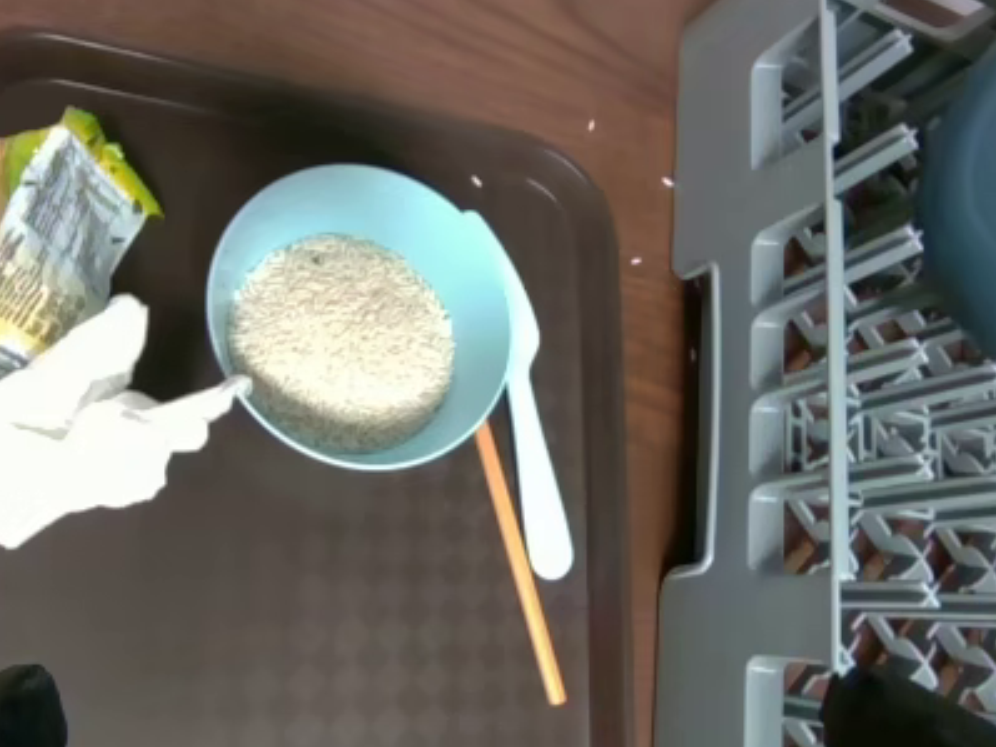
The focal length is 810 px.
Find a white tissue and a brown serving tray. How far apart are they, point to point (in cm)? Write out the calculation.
White tissue: pixel (63, 448), depth ≈ 27.1 cm
Brown serving tray: pixel (270, 618), depth ≈ 31.6 cm
Difference across the image ≈ 9.0 cm
Depth difference = 31.6 − 27.1 = 4.5 cm
Distance = √(difference across the image² + depth difference²) = √(9.0² + 4.5²) = 10.1 cm
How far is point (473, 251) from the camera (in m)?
0.337
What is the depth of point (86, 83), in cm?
33.0
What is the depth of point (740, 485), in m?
0.352
